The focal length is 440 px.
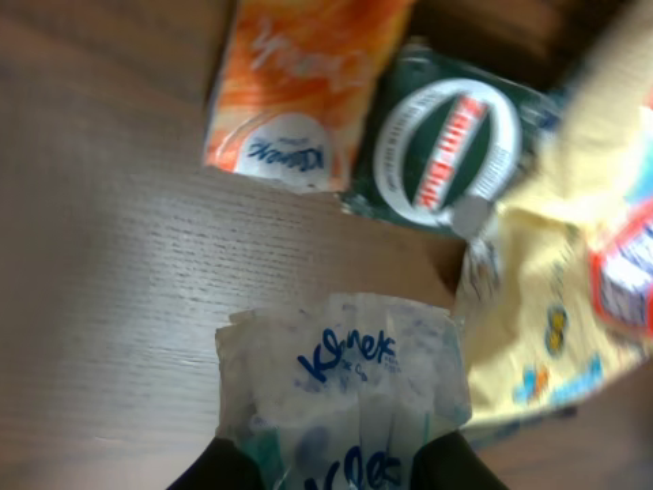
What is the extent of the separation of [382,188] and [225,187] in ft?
0.205

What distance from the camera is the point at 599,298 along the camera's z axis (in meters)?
0.193

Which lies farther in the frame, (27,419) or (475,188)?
(27,419)

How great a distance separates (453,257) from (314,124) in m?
0.109

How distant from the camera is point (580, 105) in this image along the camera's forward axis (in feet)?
0.489

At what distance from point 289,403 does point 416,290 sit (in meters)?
0.161

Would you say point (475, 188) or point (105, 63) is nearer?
point (105, 63)

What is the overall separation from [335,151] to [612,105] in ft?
0.294

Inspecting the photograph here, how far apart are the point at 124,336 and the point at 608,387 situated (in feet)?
1.004

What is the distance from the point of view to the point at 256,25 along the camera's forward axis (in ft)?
0.400

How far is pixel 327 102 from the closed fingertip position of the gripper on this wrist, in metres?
0.092

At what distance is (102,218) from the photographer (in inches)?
6.77

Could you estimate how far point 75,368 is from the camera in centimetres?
20.4

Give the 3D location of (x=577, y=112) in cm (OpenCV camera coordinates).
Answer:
(8.6, -4.5, 15.0)

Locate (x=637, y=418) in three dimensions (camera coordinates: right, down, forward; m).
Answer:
(0.232, 0.129, 0.325)

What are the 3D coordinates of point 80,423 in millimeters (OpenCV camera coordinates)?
(-124, 90, 221)

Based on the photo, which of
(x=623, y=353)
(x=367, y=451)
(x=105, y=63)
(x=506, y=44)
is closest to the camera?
(x=367, y=451)

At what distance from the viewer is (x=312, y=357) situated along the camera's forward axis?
2.97 inches

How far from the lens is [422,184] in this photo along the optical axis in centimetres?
16.7

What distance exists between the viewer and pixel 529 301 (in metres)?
0.177

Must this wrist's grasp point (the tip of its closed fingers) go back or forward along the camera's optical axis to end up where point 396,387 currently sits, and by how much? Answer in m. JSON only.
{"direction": "back", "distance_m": 0.021}

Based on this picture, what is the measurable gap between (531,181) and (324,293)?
0.102 metres

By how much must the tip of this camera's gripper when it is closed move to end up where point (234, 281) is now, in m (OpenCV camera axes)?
(-0.040, -0.018, 0.104)

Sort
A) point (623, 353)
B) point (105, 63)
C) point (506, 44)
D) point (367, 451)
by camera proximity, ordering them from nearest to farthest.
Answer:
point (367, 451), point (105, 63), point (506, 44), point (623, 353)

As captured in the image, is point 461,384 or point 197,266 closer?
point 461,384

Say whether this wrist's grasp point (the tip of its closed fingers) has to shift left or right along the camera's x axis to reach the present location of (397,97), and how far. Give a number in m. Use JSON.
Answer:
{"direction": "right", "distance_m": 0.025}

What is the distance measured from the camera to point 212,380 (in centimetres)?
22.5
